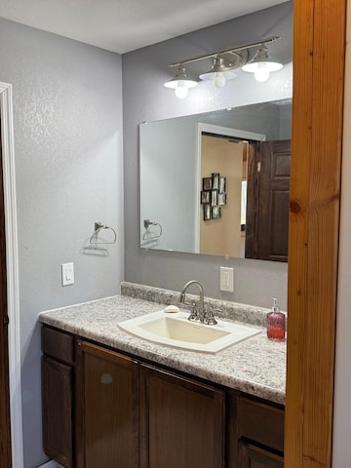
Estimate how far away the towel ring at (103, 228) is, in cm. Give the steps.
Edges: (89, 238), (117, 238)
Actual size ≈ 16.4 cm
Size in the image = 117 − 89 = 28 px
Focal length ≈ 440 px
Distance = focal length × actual size / size in the image = 440 × 16.4 / 28 = 257.7 cm
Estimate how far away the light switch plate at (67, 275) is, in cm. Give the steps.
Edges: (67, 262), (68, 285)
Actual size ≈ 12.8 cm
Size in the image = √((68 − 67)² + (285 − 262)²) = 23 px
Distance = focal length × actual size / size in the image = 440 × 12.8 / 23 = 244.9 cm
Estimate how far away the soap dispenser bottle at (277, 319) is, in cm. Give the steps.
Edges: (276, 298), (276, 341)
Actual size ≈ 18.2 cm
Size in the image = 341 − 298 = 43 px
Distance = focal length × actual size / size in the image = 440 × 18.2 / 43 = 186.2 cm
